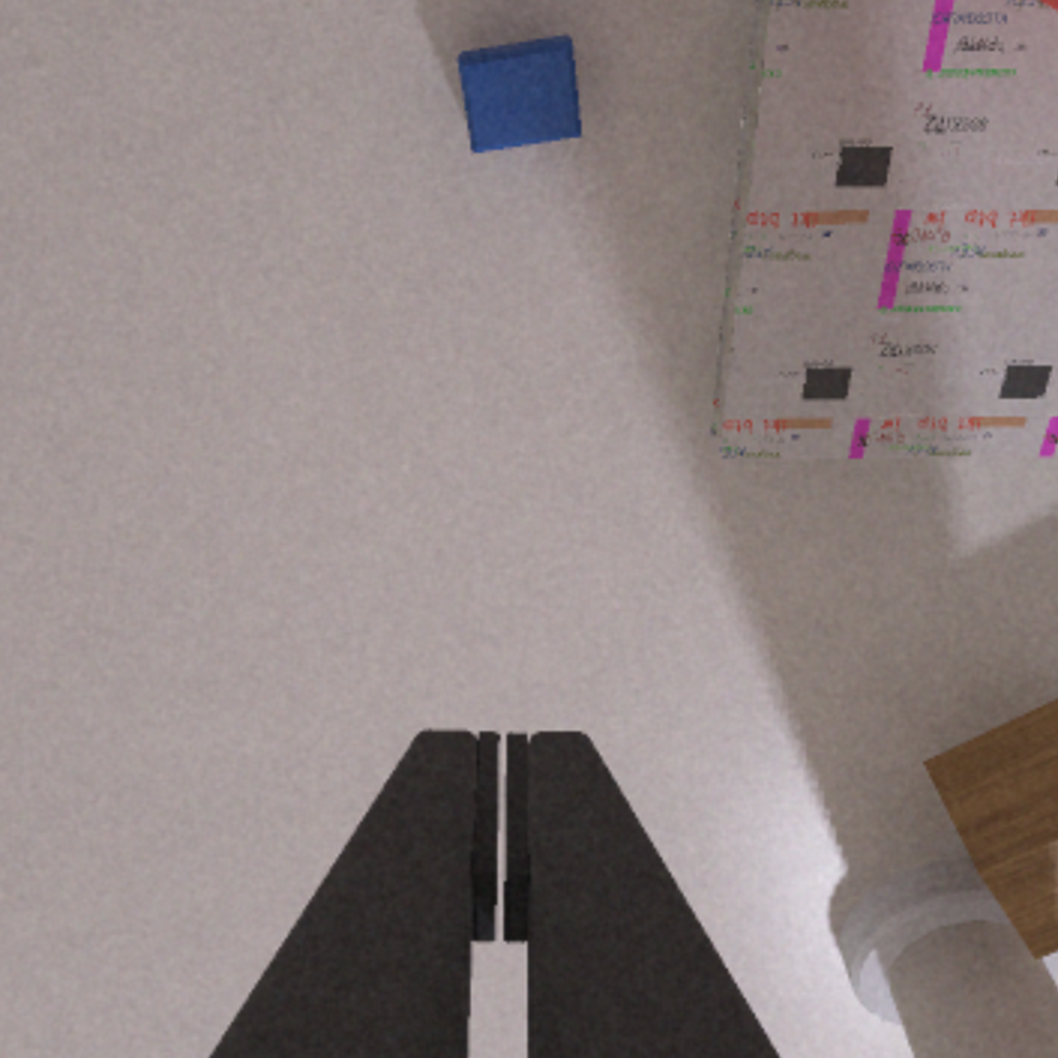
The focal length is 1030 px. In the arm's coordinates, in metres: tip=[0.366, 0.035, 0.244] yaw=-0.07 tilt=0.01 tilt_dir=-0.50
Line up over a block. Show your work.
Block: pixel (520, 94)
Going straight down, the gripper lands at: (503, 230)
Offset right in the picture ≈ 0.004 m
Offset up in the picture ≈ 0.035 m
Picture right, in the arm's axes = (cos(yaw), sin(yaw)) = (cos(-0.07), sin(-0.07)) = (0.998, -0.070)
Picture up, in the arm's axes = (-sin(yaw), cos(yaw)) = (0.070, 0.998)
Move = offset right × picture right + offset up × picture up = 0.004 × (0.998, -0.070) + 0.035 × (0.070, 0.998) = (0.006, 0.035) m
Target = tip + move = (0.366, 0.035) + (0.006, 0.035) = (0.372, 0.070) m
Length of the move = √(0.006² + 0.035²) = 0.036 m
Lined up to begin with (within 0.02 m)? 0.036 ≥ 0.02, so no
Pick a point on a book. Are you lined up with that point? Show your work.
Book: pixel (969, 211)
Going straight down, the gripper lands at: (503, 230)
Offset right in the picture ≈ 0.118 m
Offset up in the picture ≈ 0.011 m
Picture right, in the arm's axes = (cos(yaw), sin(yaw)) = (cos(-0.07), sin(-0.07)) = (0.998, -0.070)
Picture up, in the arm's axes = (-sin(yaw), cos(yaw)) = (0.070, 0.998)
Move = offset right × picture right + offset up × picture up = 0.118 × (0.998, -0.070) + 0.011 × (0.070, 0.998) = (0.119, 0.003) m
Target = tip + move = (0.366, 0.035) + (0.119, 0.003) = (0.485, 0.038) m
Length of the move = √(0.119² + 0.003²) = 0.119 m
Lined up (within 0.02 m)? 0.119 ≥ 0.02, so no
